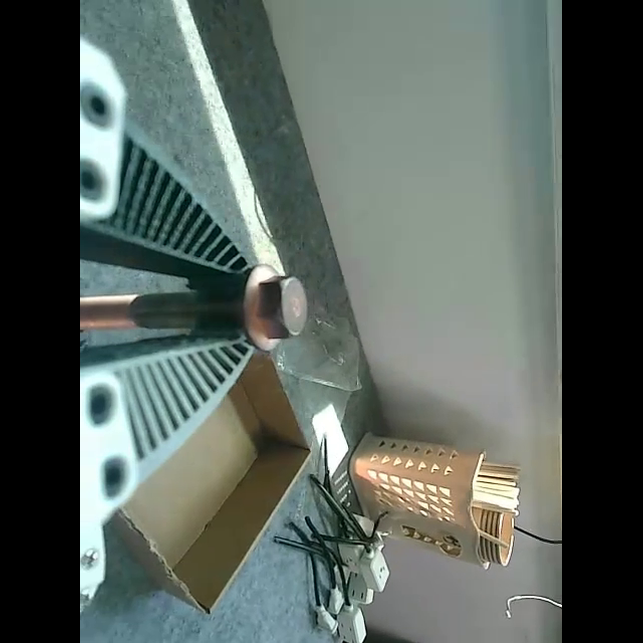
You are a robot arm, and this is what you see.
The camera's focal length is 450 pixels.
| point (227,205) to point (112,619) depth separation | 3 inches |
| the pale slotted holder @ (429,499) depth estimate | 22 inches |
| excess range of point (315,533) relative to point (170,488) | 6 inches |
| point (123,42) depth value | 12 inches |
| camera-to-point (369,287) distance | 22 inches |
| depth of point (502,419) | 22 inches |
